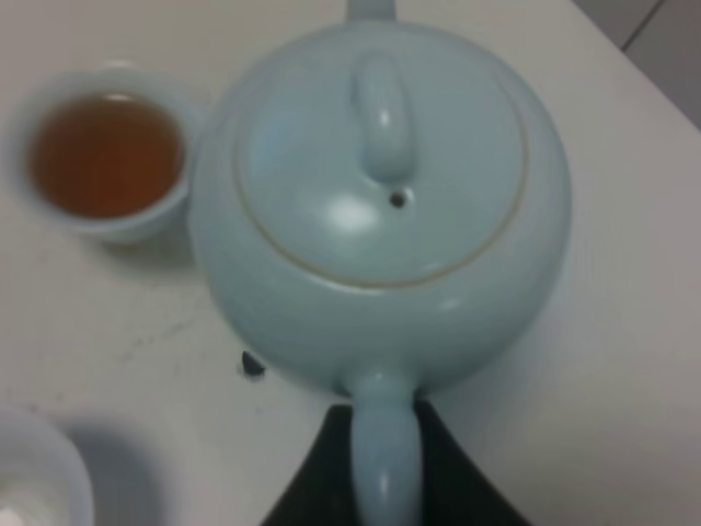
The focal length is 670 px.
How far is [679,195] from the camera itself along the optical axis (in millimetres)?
254

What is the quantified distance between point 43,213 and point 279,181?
0.092 metres

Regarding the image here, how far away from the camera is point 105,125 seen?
18.7 centimetres

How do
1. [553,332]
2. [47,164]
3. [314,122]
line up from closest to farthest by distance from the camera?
[314,122] < [47,164] < [553,332]

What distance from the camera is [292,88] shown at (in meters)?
0.116

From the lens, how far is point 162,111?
19.0 centimetres

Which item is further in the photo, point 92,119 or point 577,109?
point 577,109

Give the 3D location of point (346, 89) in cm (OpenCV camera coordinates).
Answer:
(-0.1, -3.0, 11.4)

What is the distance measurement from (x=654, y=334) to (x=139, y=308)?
171mm

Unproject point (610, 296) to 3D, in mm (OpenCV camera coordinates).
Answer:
(89, 11, 233)

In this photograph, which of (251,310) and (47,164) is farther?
(47,164)

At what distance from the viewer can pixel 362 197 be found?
0.108 meters

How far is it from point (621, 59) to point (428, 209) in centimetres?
21.0

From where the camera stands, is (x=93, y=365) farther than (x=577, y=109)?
No

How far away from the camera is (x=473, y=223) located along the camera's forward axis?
0.110m

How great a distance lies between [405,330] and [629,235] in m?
0.166

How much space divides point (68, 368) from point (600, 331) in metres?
0.171

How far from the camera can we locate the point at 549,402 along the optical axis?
21.5 centimetres

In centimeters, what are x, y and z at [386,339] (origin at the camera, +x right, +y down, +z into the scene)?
(0.5, 1.2, 10.7)

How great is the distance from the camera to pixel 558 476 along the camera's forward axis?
0.206m

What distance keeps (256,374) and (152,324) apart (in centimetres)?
3.6

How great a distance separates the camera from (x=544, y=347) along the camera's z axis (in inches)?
8.77

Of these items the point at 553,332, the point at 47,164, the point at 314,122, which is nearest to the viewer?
the point at 314,122
